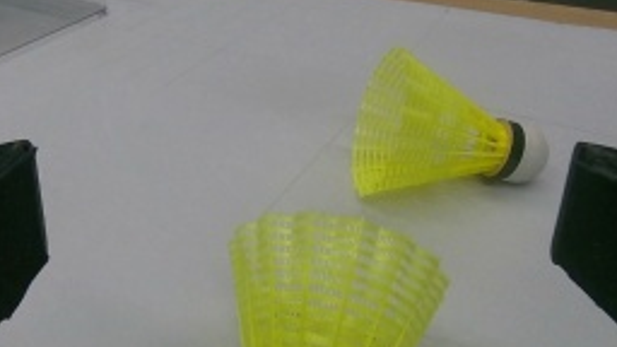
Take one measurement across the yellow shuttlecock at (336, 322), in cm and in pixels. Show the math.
Physical size ~ 4.9 cm
Edges: (239, 322), (427, 322)
Apparent size = 427 - 239 = 188 px
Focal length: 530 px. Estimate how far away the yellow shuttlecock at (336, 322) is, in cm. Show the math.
Depth = focal length * physical size / apparent size = 530 * 4.9 / 188 = 13.8 cm
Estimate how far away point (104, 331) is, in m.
0.180
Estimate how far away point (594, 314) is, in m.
0.176
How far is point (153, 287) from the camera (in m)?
0.195
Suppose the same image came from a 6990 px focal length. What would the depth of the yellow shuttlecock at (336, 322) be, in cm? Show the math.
Depth = focal length * physical size / apparent size = 6990 * 4.9 / 188 = 182.2 cm
